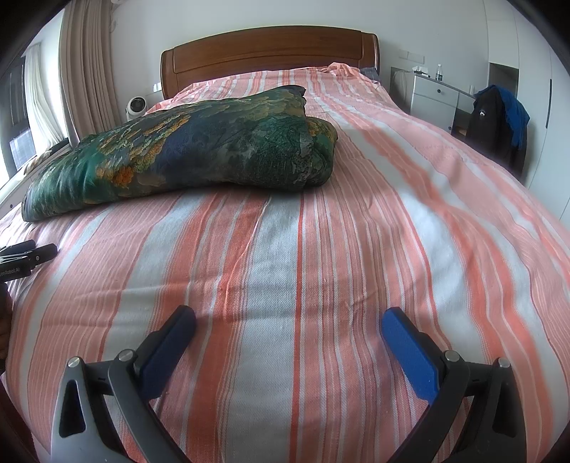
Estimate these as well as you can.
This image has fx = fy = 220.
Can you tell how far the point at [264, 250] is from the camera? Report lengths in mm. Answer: Maybe 126 millimeters.
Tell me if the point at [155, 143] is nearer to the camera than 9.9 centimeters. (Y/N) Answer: N
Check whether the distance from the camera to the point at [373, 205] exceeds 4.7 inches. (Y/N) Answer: Y
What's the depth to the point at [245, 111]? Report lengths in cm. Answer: I'd estimate 15.1 centimeters.
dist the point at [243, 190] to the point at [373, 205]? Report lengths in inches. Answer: About 4.2 inches apart.
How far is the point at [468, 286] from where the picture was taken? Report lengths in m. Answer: It's roughly 0.108 meters from the lens.
